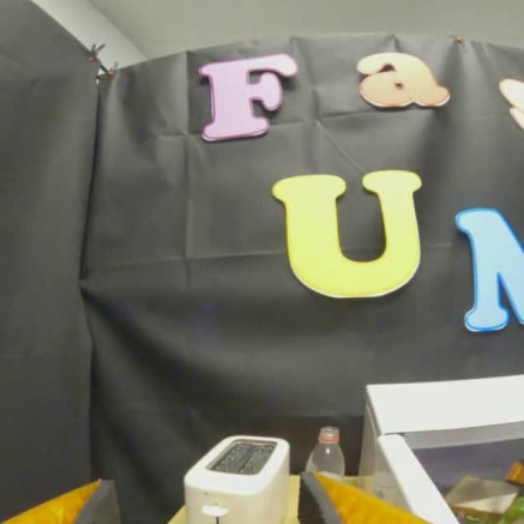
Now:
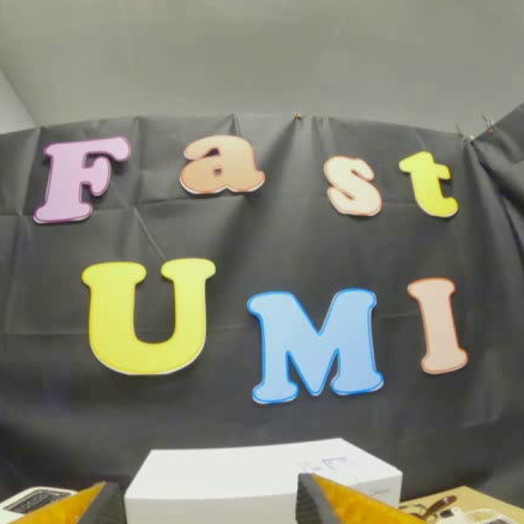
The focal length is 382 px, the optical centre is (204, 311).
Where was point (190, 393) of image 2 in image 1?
[399, 320]
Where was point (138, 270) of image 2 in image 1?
[337, 182]
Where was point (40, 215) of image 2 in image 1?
[210, 132]
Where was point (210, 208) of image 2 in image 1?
[399, 121]
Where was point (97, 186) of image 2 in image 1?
[270, 101]
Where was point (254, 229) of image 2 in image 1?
[449, 145]
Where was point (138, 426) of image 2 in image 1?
[345, 358]
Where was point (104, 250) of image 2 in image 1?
[293, 164]
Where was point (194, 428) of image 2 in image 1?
[409, 361]
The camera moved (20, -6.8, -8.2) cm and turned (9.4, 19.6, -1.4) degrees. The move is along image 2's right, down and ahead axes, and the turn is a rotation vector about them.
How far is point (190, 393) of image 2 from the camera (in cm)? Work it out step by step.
Same point in image 1: (399, 320)
Lens distortion: too large to triangulate
Estimated depth ≈ 93.7 cm
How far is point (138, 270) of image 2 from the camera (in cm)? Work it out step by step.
Same point in image 1: (337, 182)
Lens distortion: too large to triangulate
Estimated depth ≈ 101.6 cm
